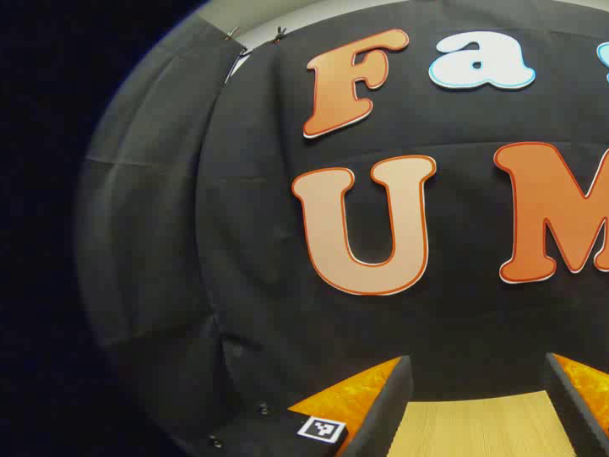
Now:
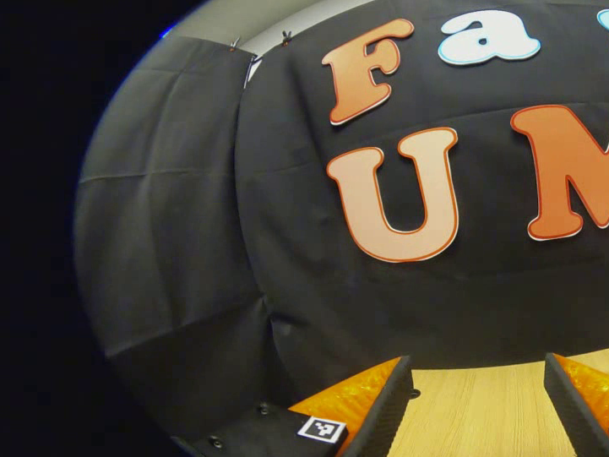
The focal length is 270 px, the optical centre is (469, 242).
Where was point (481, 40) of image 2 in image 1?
[475, 64]
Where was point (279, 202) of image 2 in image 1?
[239, 214]
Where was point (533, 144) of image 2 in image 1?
[514, 183]
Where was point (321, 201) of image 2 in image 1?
[282, 219]
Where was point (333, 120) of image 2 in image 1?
[306, 132]
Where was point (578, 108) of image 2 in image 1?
[563, 148]
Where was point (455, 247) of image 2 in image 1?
[421, 285]
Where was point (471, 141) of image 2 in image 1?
[450, 173]
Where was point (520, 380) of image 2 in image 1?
[485, 415]
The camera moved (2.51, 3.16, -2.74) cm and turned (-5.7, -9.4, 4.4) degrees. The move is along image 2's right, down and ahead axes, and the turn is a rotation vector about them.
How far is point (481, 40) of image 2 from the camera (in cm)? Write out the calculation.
Match in image 1: (475, 64)
Lens distortion: too large to triangulate
Estimated depth ≈ 46.5 cm
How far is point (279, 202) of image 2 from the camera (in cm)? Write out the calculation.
Match in image 1: (239, 214)
Lens distortion: too large to triangulate
Estimated depth ≈ 56.8 cm
